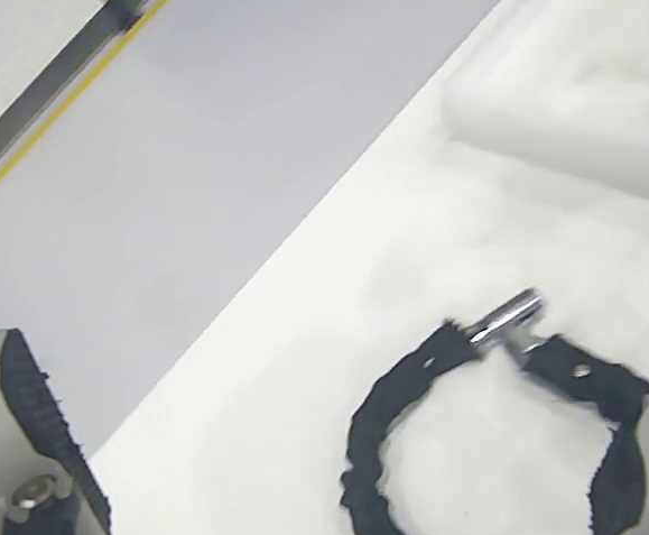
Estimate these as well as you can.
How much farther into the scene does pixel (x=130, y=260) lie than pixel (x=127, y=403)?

1.2 feet

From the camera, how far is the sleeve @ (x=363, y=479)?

1.0 feet

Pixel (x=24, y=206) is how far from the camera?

7.8 feet

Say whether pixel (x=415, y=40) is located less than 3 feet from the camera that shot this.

no

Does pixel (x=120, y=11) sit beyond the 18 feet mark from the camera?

no

